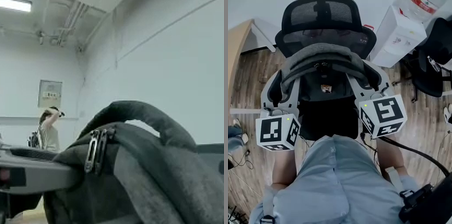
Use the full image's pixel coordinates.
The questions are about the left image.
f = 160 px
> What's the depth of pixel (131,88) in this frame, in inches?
66.4 inches.
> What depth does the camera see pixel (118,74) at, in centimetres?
201.0 centimetres.
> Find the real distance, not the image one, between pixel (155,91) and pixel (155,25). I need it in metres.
0.626 metres.
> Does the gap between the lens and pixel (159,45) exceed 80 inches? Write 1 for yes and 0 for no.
0
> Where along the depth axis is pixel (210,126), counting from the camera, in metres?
0.793 metres.
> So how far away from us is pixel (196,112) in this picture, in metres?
0.899 metres.
